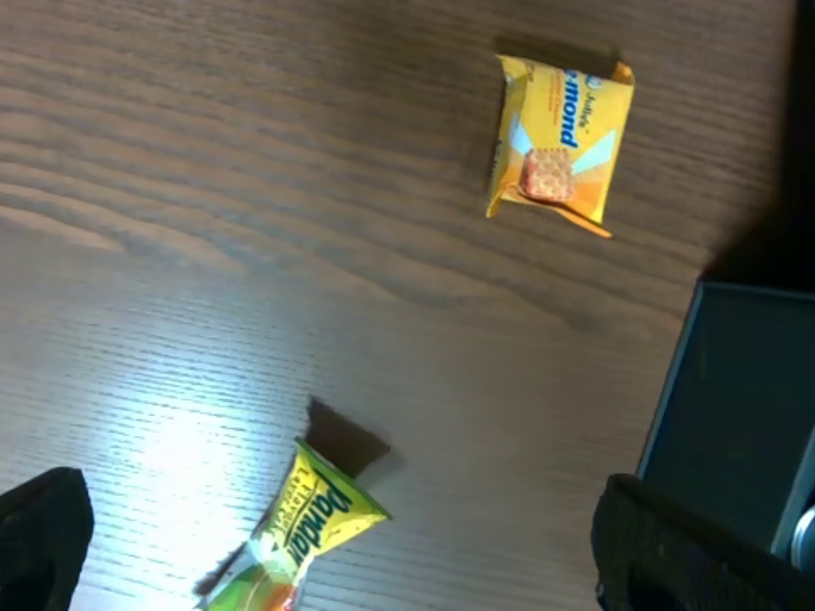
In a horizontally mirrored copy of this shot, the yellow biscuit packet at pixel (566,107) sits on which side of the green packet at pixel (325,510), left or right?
left
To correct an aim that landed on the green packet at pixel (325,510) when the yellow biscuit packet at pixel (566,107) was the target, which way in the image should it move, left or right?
right
